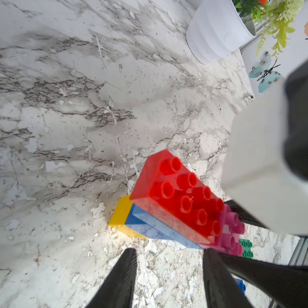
Q: in the end effector's frame, how should the end effector translate to align with the red brick at pixel column 175, row 196?
Right: 0.4 cm; up: 2.3 cm

What's the along-axis gap between the gripper tips and the red brick at pixel column 175, row 196?
1.8 cm

